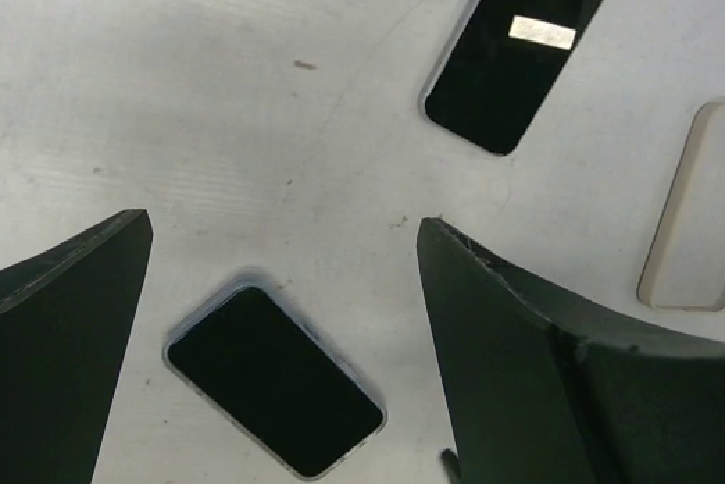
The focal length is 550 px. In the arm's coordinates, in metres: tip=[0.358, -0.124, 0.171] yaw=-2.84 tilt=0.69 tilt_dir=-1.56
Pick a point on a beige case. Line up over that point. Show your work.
Beige case: pixel (699, 248)
Spot straight below the gripper: (228, 130)
Gap right in the picture ≈ 0.332 m
Gap up in the picture ≈ -0.094 m
Picture right, in the arm's axes = (cos(yaw), sin(yaw)) = (cos(-2.84), sin(-2.84)) = (-0.955, -0.297)
Picture up, in the arm's axes = (-sin(yaw), cos(yaw)) = (0.297, -0.955)
Move = gap right × picture right + gap up × picture up = 0.332 × (-0.955, -0.297) + (-0.094) × (0.297, -0.955) = (-0.345, -0.009) m
New position = tip + move = (0.358, -0.124) + (-0.345, -0.009) = (0.013, -0.133) m
Length of the move = √((-0.345)² + (-0.009)²) = 0.345 m
Lined up before the move (within 0.02 m)? 0.345 ≥ 0.02, so no
